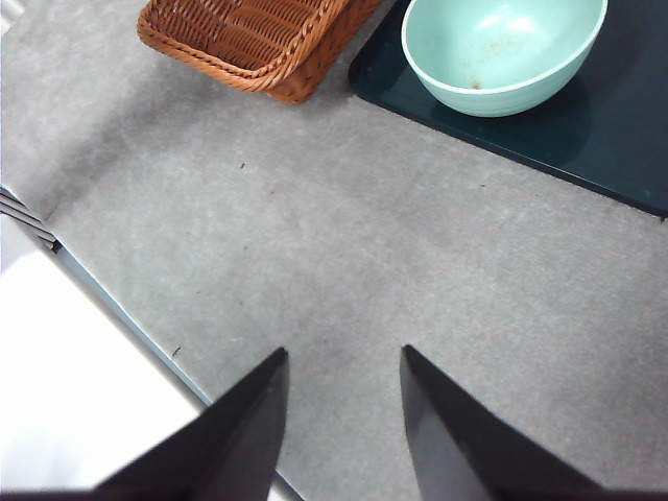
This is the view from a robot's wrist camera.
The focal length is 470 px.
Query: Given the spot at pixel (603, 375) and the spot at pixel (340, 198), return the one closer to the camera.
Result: The spot at pixel (603, 375)
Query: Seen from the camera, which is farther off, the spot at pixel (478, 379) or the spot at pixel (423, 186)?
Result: The spot at pixel (423, 186)
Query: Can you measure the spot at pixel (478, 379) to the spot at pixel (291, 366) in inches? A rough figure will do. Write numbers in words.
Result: Five inches
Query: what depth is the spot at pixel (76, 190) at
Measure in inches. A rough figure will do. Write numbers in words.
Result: Eighteen inches
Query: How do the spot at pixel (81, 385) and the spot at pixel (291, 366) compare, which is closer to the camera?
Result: The spot at pixel (291, 366)
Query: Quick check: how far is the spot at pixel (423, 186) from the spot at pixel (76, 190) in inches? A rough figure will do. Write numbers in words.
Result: Thirteen inches
